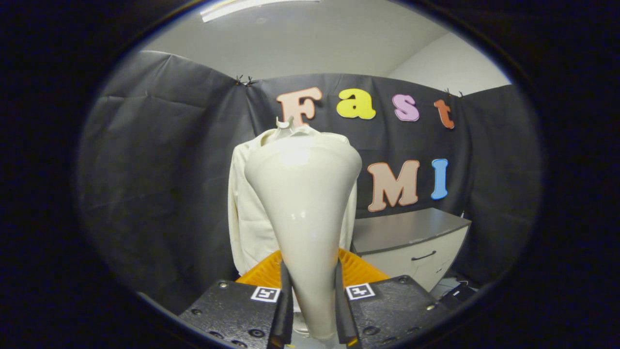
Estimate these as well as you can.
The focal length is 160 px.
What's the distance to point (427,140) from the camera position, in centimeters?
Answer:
77.4
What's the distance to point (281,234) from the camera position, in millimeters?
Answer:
104
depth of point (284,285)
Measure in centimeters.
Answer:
7.2
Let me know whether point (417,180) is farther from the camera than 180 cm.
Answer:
No
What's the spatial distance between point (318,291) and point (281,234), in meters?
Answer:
0.060
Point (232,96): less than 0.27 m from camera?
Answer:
No
